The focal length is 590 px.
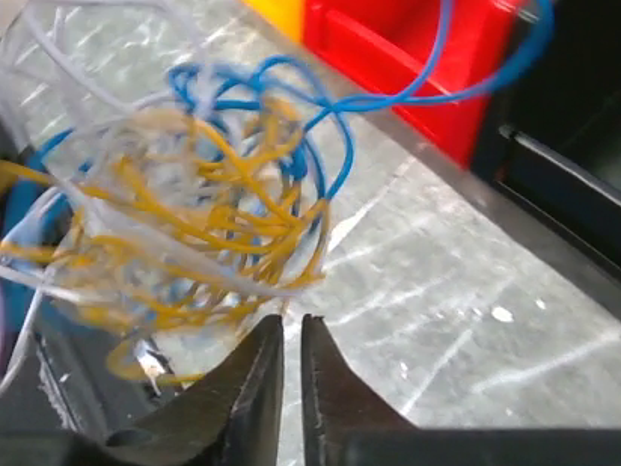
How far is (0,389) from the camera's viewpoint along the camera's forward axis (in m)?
0.36

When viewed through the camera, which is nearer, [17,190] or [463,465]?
[463,465]

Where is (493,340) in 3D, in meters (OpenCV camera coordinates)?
(0.073, 0.043, 0.235)

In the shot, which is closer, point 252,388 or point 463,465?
point 463,465

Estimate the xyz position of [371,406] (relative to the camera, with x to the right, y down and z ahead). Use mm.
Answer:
(9, 26, 88)

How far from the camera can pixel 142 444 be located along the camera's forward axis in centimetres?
7.0

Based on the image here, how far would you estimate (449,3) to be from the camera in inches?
11.97

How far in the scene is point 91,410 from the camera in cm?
32.3

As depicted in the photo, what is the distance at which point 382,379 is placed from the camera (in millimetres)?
251

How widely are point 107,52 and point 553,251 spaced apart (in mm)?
365

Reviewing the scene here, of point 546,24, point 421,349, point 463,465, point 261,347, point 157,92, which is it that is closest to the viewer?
point 463,465

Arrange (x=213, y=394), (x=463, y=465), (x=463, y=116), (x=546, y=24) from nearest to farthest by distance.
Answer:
(x=463, y=465)
(x=213, y=394)
(x=546, y=24)
(x=463, y=116)

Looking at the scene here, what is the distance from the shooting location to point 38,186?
0.42m

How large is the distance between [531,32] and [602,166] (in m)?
0.07

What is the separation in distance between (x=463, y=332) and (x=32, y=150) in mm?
365

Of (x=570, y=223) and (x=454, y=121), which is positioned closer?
(x=570, y=223)

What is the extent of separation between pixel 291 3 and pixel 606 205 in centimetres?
18.8

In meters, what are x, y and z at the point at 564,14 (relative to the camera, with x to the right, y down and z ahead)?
(0.083, -0.071, 0.195)

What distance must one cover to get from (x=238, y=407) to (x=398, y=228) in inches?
7.64

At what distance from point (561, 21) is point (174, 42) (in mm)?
292

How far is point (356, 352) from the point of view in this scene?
26.2cm

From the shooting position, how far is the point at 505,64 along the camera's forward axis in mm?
204

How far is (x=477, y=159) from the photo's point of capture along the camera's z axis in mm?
229
